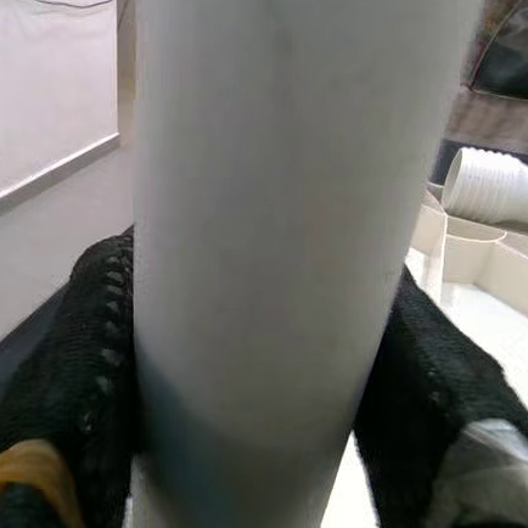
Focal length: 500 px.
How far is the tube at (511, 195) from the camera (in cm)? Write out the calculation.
True size ≈ 4.0 cm
Edge pixels: (508, 220), (518, 159)
Size in pixels = √((518 − 508)² + (220 − 159)²) = 62 px
Distance = focal length × true size / size in pixels = 500 × 4.0 / 62 = 32.3 cm
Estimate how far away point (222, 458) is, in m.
0.063
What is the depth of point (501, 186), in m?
0.312
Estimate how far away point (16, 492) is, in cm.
5.6
